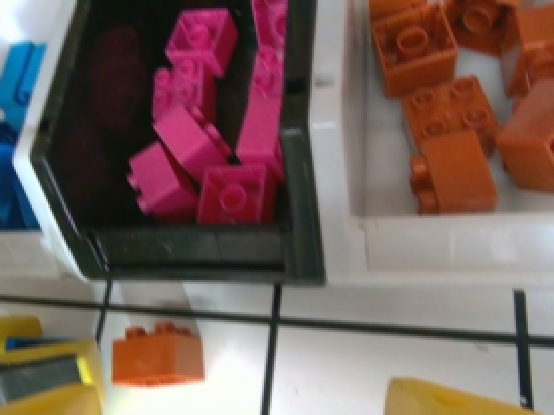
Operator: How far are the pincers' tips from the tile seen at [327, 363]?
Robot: Measured from the fingertips, the tile seen at [327, 363] is 10.3 centimetres away.
